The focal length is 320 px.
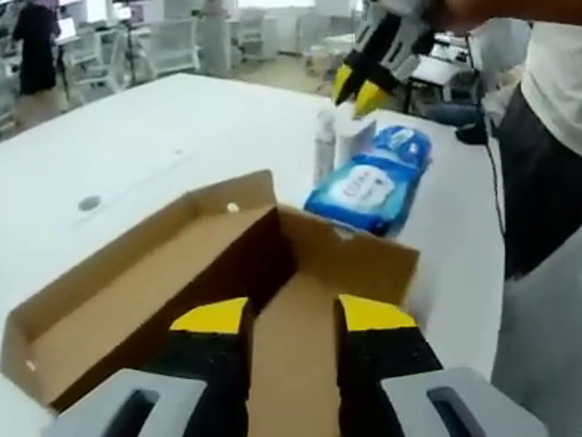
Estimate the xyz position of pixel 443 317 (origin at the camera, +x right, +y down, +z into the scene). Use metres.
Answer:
(0.167, 0.117, 0.310)

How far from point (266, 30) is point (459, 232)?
4886 mm

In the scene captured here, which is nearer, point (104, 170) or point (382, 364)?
point (382, 364)

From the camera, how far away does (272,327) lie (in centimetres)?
30.6

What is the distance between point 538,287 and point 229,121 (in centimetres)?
70.6

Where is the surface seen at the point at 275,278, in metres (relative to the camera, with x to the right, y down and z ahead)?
(-0.018, 0.069, 0.353)

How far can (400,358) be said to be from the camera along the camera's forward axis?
2.90 inches

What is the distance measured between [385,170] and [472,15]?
0.28m

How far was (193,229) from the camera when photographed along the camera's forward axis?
1.307 ft

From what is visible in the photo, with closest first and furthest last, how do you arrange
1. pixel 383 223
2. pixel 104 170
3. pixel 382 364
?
pixel 382 364
pixel 383 223
pixel 104 170

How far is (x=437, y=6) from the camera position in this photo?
23.3cm

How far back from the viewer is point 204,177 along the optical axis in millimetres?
523

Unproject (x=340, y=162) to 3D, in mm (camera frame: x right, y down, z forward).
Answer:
(89, -98, 547)

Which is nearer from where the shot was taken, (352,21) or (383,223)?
(383,223)

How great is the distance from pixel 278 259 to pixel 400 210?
0.18 m

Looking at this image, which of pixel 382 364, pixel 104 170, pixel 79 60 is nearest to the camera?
pixel 382 364

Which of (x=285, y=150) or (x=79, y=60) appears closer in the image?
(x=285, y=150)

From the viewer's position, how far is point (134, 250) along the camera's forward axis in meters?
0.35

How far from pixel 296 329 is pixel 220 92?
2.666ft

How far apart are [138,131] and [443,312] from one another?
724 mm

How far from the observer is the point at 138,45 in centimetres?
309.1

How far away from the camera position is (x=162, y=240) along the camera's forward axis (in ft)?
1.25

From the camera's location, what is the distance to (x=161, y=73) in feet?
8.54
